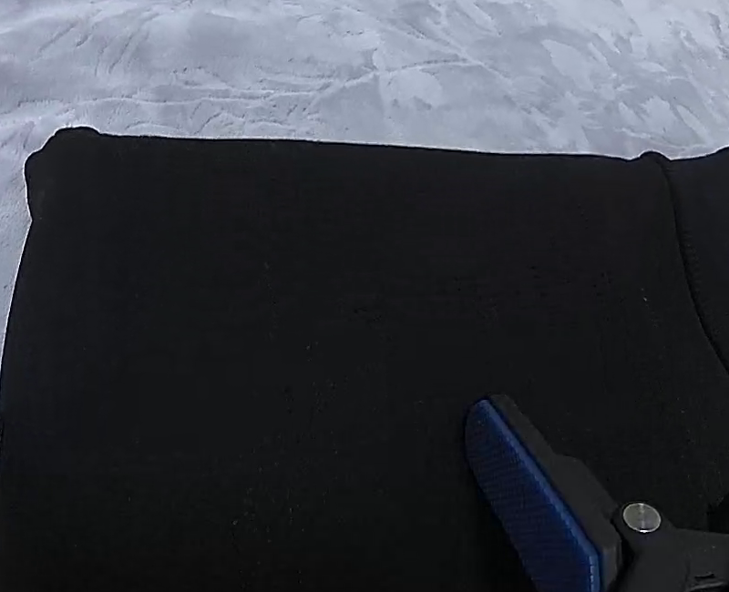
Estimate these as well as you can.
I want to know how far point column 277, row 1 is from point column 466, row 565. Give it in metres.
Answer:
0.225 metres
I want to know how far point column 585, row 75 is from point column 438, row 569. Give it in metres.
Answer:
0.242 metres
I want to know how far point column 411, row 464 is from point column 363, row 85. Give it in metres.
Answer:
0.153 metres
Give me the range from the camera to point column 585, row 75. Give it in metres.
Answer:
0.254 metres
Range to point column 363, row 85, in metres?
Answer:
0.209 metres
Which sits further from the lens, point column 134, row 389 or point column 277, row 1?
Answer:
Point column 277, row 1
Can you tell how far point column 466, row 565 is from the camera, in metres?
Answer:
0.103 metres
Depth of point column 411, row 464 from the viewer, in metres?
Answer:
0.109 metres
